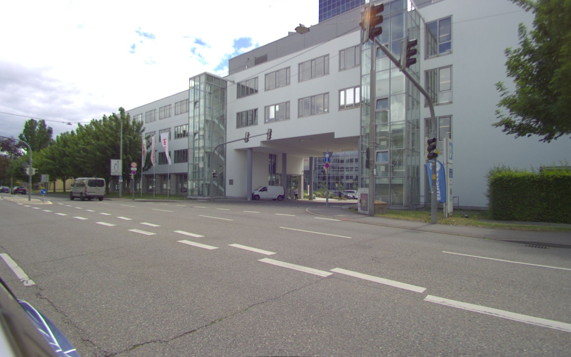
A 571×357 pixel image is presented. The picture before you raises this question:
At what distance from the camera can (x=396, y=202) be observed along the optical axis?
1999 centimetres

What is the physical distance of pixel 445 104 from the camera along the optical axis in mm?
22212

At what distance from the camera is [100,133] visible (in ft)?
138

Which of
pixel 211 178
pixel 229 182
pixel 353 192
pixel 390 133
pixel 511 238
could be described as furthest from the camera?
pixel 353 192

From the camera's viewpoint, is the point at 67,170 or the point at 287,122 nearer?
the point at 287,122

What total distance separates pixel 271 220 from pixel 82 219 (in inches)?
287

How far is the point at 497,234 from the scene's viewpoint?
29.0 feet

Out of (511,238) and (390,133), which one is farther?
(390,133)

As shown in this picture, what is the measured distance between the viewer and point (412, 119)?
2065cm

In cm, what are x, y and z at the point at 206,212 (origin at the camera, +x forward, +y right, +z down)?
(1495, -378, 170)

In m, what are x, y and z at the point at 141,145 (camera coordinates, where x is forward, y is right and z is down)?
(41.96, -19.70, -4.42)

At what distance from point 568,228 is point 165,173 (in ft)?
157

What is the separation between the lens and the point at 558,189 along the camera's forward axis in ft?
42.1

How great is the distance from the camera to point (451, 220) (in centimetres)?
1161

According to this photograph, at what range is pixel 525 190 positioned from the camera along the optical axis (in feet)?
44.5

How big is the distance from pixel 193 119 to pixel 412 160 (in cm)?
2528

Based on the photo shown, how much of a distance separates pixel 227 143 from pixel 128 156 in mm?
13778

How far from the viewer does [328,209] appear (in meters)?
16.1

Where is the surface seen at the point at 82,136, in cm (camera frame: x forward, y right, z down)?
(4989, -3340, -672)

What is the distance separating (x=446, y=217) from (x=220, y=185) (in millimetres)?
27609

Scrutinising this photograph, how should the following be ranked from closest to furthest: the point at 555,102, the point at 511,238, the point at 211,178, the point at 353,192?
the point at 511,238
the point at 555,102
the point at 211,178
the point at 353,192

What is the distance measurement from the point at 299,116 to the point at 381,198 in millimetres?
16654

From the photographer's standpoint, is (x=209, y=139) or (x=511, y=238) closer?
(x=511, y=238)
